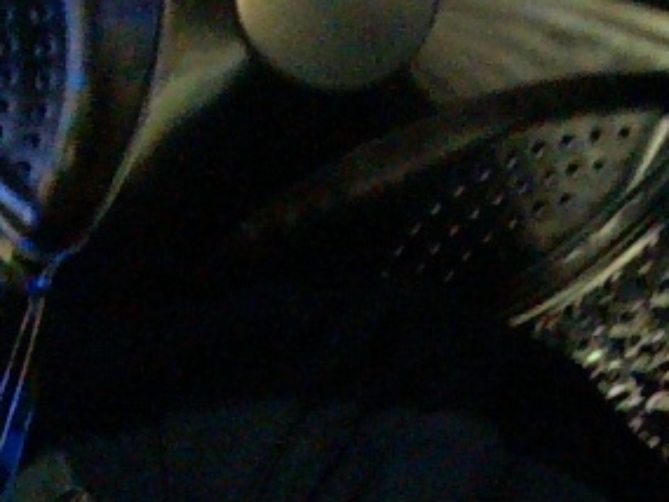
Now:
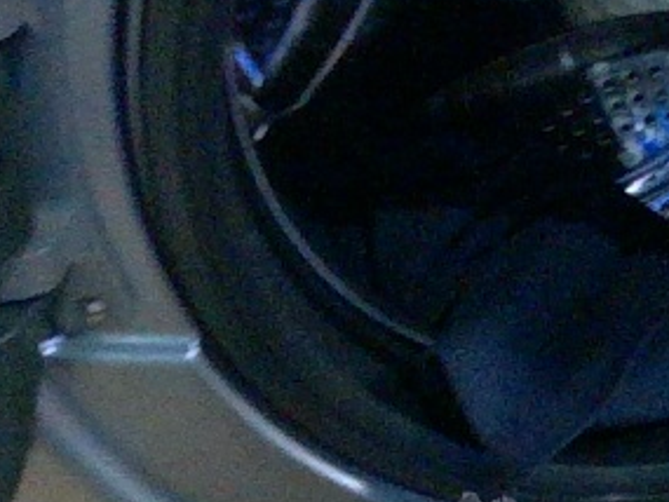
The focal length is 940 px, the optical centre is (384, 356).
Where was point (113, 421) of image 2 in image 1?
out of view
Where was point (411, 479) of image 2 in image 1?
out of view
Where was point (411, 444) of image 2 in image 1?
out of view
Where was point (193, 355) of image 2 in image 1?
out of view
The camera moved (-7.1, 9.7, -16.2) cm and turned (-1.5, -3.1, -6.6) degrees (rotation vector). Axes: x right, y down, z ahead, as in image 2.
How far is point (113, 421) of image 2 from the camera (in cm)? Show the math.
Match in image 1: out of view, so can't triangulate
Depth by eye ≈ 37.5 cm
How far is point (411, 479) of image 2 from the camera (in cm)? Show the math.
Match in image 1: out of view, so can't triangulate
Depth by eye ≈ 41.3 cm
